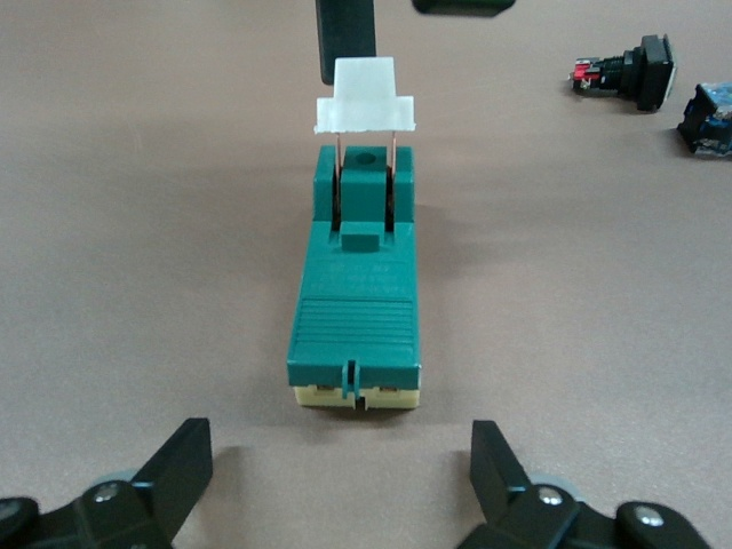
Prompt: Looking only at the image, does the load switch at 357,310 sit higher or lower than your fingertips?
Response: The load switch at 357,310 is higher in the image.

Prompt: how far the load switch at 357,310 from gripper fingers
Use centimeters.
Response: Around 5.3 cm, I'd say.

